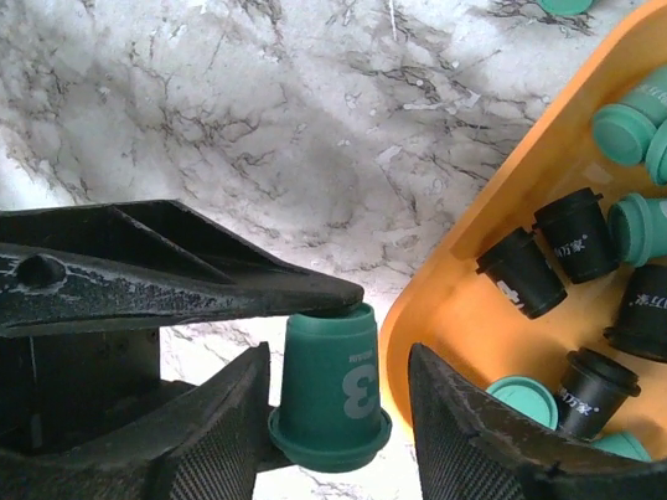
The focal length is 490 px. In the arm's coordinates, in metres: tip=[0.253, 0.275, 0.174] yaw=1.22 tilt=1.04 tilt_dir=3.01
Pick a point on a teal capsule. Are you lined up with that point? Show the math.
Teal capsule: pixel (332, 383)
Going straight down, the gripper lands at: (327, 359)
Offset right in the picture ≈ 0.009 m
Offset up in the picture ≈ -0.006 m
Picture right, in the arm's axes = (cos(yaw), sin(yaw)) = (cos(1.22), sin(1.22)) = (0.344, 0.939)
Picture up, in the arm's axes = (-sin(yaw), cos(yaw)) = (-0.939, 0.344)
Move = offset right · picture right + offset up · picture up = 0.009 · (0.344, 0.939) + (-0.006) · (-0.939, 0.344) = (0.009, 0.006) m
Goal = tip + move = (0.253, 0.275) + (0.009, 0.006) = (0.262, 0.281) m
Distance to move = √(0.009² + 0.006²) = 0.011 m
Lined up (within 0.02 m)? 0.011 < 0.02, so yes
